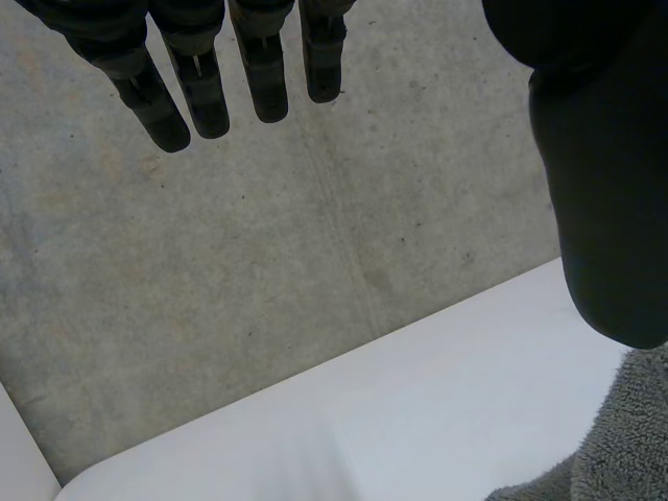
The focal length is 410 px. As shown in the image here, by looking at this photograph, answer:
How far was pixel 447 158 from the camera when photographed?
72.9 cm

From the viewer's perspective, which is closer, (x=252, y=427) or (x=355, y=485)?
(x=355, y=485)

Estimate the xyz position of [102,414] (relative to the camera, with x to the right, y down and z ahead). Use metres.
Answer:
(-0.372, 0.258, 0.650)

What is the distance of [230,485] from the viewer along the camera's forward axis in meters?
0.498

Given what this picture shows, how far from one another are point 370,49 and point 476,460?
2.003 feet

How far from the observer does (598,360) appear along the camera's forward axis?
19.60 inches

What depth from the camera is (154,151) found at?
0.616m

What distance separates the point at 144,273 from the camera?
63.7 cm

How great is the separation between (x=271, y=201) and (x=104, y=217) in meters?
0.251

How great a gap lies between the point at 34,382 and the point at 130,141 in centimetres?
39.7

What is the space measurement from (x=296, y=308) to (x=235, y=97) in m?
0.354

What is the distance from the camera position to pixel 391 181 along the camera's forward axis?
71.0cm

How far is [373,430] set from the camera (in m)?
0.511

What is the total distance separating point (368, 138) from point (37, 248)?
0.538 m

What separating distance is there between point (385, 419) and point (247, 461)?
7.42 inches

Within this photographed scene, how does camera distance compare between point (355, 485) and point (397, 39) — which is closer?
point (355, 485)

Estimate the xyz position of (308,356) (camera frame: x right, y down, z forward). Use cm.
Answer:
(-4.6, 17.9, 71.7)

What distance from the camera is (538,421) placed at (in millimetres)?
440

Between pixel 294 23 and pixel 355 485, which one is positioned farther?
pixel 294 23

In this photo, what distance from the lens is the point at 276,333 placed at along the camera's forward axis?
0.698 metres

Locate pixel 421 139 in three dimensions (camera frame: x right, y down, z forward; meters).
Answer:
(0.150, -0.200, 0.712)
